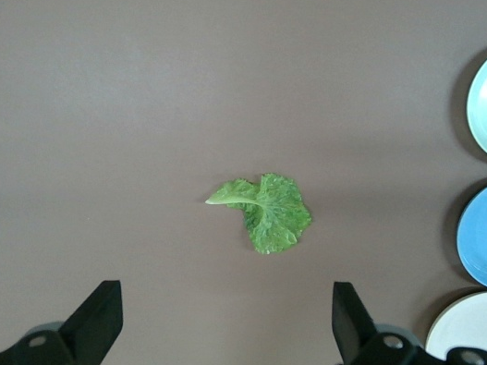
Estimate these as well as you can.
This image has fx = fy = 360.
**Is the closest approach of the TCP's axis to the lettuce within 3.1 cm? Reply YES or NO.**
NO.

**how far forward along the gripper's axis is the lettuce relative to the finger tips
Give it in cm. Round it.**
~43 cm.

